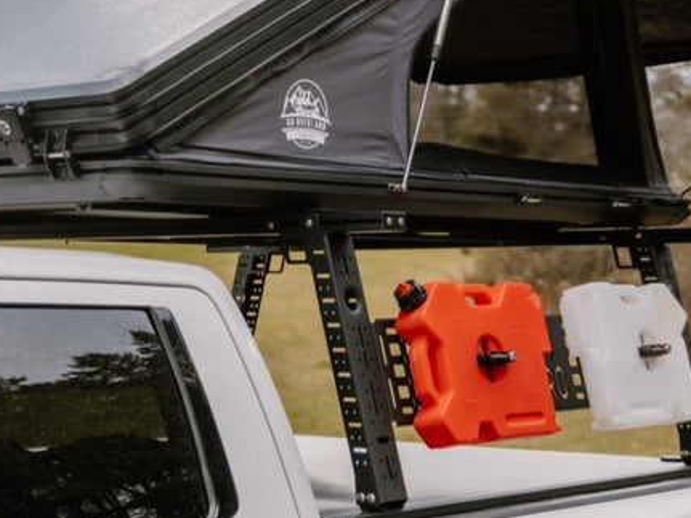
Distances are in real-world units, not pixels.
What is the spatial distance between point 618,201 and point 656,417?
2.20 feet

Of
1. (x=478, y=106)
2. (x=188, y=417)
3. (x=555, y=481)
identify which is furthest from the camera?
(x=478, y=106)

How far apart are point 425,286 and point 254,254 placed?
1.23 meters

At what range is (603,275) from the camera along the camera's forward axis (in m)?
24.9

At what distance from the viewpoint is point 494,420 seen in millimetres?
3125

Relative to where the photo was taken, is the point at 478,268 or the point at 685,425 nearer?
the point at 685,425

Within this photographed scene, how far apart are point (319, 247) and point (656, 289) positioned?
3.37 feet

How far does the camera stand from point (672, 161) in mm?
29613

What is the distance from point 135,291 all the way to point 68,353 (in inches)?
8.4

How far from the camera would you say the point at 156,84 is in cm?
274

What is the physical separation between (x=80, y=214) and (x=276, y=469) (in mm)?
1168

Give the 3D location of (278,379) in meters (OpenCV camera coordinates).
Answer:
(-1.07, 1.90, 21.38)

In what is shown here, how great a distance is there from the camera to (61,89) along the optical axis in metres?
2.72

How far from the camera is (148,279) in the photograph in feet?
8.14

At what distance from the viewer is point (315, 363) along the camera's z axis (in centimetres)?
2529

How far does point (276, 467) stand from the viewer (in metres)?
2.54

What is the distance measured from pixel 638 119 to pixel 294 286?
29878 millimetres

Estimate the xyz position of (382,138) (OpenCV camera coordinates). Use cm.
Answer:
(9, -29, 334)

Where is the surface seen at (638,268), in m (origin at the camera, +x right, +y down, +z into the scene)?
(0.87, 0.03, 4.15)

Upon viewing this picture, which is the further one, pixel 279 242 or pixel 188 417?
pixel 279 242

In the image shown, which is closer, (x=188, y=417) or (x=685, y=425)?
(x=188, y=417)

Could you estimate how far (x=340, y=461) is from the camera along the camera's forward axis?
4.00m

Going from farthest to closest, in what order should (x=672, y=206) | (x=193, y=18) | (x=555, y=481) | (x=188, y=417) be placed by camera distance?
(x=672, y=206) → (x=555, y=481) → (x=193, y=18) → (x=188, y=417)
